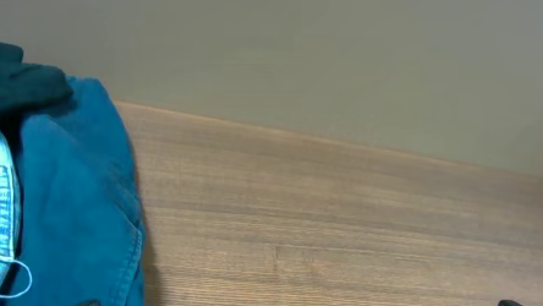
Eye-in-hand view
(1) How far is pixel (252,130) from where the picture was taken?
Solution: 0.610 m
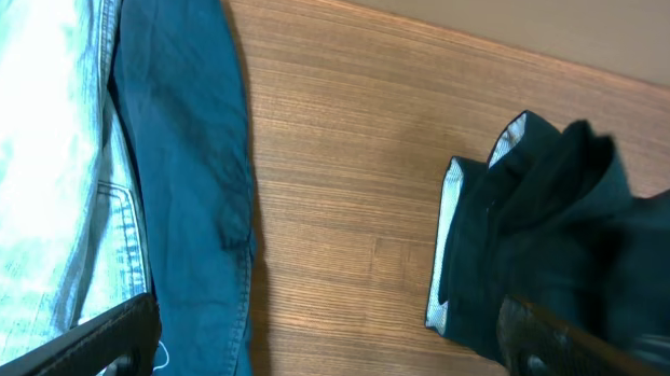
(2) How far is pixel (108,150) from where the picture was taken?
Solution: 0.285 m
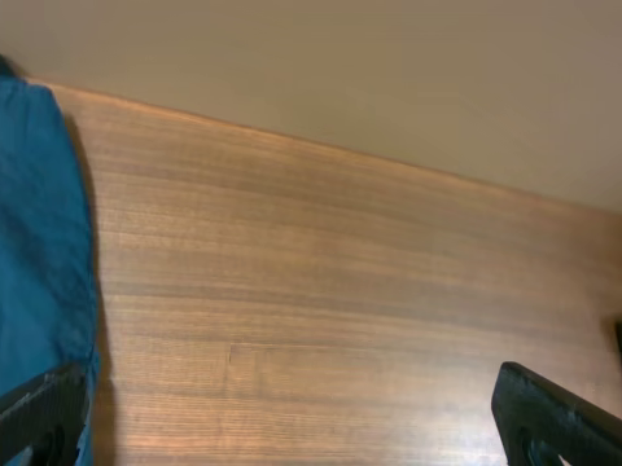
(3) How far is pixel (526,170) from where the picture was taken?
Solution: 0.625 m
